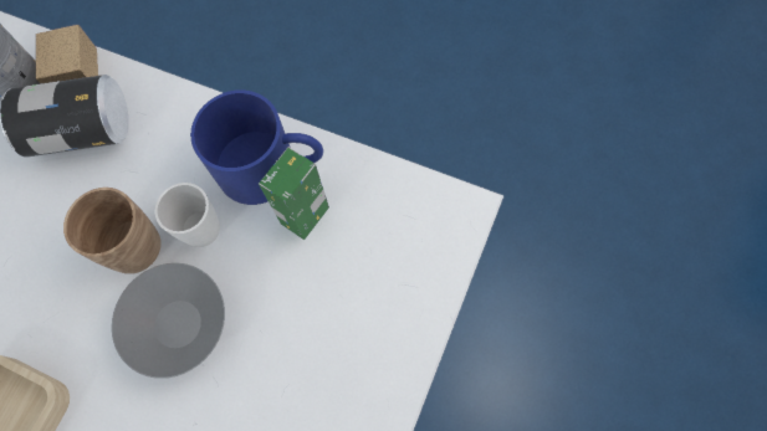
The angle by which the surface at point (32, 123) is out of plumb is 54°.
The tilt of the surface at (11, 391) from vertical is 90°.
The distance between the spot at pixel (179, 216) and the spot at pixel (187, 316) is 0.10 m.
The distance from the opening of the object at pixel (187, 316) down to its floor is 0.03 m.
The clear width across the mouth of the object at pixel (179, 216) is 0.05 m.
